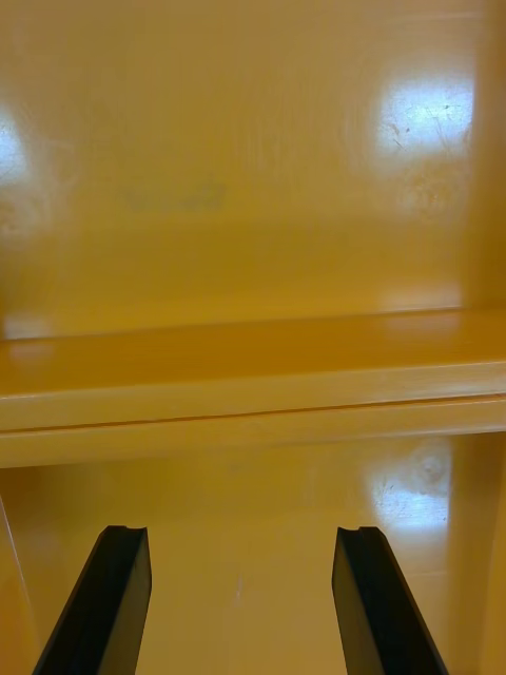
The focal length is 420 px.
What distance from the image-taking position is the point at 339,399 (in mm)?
163

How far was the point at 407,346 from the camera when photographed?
0.590 feet

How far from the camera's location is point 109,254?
0.207 meters

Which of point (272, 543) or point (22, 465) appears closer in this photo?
point (22, 465)

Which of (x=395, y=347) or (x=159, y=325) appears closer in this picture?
(x=395, y=347)

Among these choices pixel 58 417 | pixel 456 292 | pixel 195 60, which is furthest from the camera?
pixel 456 292

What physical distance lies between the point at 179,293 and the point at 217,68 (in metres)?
0.105

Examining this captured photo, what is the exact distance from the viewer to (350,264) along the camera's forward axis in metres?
0.212

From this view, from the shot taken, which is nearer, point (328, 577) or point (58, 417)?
point (58, 417)

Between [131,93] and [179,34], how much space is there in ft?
0.107

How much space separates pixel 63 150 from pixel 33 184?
0.072ft

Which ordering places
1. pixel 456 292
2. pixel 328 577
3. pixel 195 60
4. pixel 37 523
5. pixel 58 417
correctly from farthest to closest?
pixel 328 577 > pixel 37 523 > pixel 456 292 > pixel 195 60 > pixel 58 417

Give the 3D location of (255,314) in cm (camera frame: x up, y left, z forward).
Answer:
(1.2, -0.6, 21.8)

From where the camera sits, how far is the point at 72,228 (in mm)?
203

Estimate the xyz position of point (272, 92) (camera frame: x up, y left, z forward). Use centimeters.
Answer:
(11.2, -1.3, 18.8)

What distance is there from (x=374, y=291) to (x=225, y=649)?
0.261 meters

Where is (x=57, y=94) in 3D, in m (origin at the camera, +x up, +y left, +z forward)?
(0.110, 0.084, 0.186)

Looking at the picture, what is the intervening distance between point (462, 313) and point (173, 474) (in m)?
0.183

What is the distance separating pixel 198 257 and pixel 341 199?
0.076 metres

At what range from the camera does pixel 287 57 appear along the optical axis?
18.5 centimetres

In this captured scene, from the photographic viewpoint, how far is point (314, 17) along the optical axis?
0.181m

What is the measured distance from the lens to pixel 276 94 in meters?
0.189

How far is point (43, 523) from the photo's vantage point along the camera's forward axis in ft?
0.818
